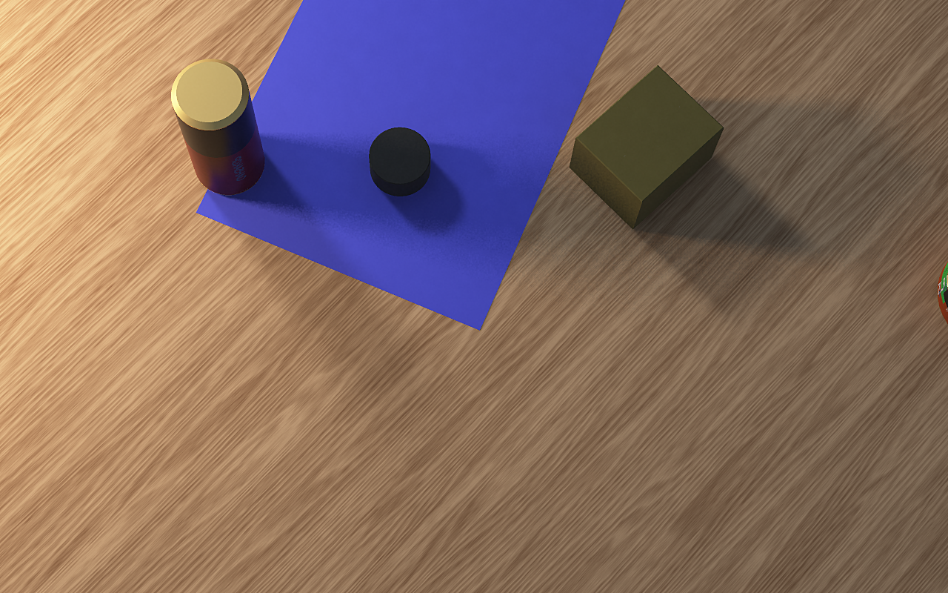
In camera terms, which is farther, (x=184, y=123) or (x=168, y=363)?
(x=168, y=363)

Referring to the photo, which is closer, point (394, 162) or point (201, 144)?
point (201, 144)

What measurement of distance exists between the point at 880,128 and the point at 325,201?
43.0 cm

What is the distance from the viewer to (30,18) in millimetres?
1351

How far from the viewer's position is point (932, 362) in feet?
4.23

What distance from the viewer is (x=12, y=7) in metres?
1.35

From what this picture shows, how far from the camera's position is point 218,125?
3.894ft

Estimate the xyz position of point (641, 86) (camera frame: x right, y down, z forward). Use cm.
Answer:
(12.3, -15.4, 128.3)

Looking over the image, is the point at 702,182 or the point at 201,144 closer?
the point at 201,144

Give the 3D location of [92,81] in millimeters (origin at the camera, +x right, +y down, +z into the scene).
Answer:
(-292, -164, 1337)

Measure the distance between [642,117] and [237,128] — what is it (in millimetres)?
295

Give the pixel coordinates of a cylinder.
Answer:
(400,161)

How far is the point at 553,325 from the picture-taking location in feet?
4.23

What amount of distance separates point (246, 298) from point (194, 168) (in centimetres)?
10.4

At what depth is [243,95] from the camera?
119.2cm

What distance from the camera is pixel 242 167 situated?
126.6cm

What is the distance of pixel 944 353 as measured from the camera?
1291 mm

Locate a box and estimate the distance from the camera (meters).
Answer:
[645,147], 1.268 meters

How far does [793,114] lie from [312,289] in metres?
0.39
